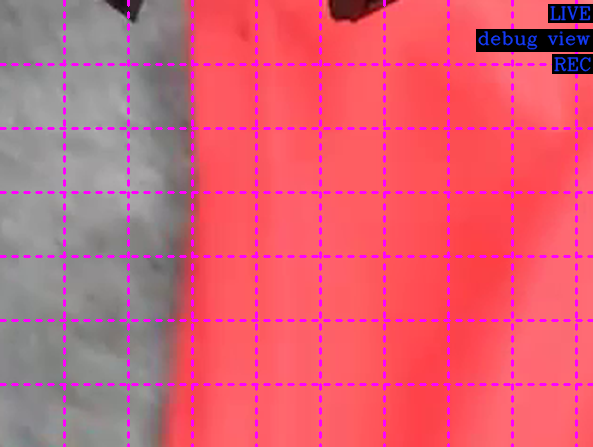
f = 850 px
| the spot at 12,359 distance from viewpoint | 156 mm |
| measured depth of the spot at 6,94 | 169 mm |
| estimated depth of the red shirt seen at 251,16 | 176 mm |
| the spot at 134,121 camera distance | 169 mm |
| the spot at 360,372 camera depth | 156 mm |
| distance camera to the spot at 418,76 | 174 mm |
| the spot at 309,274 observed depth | 161 mm |
